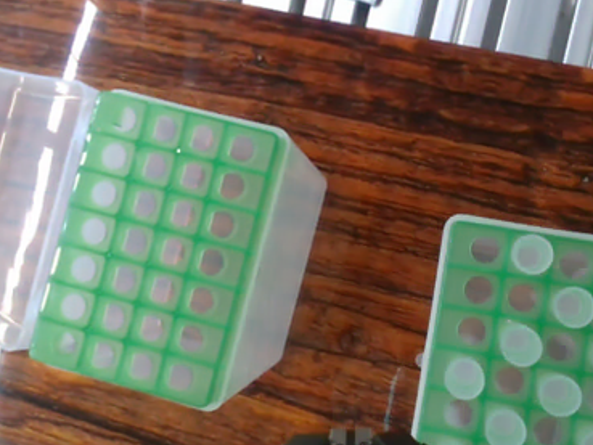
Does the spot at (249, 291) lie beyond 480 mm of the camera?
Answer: nope
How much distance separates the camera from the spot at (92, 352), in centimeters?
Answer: 32.0 cm
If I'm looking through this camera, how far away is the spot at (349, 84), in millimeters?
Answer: 444 mm
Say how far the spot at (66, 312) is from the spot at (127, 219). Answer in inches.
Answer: 1.9 in
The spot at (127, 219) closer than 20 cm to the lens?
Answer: nope
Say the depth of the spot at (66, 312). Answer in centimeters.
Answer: 32.3 cm
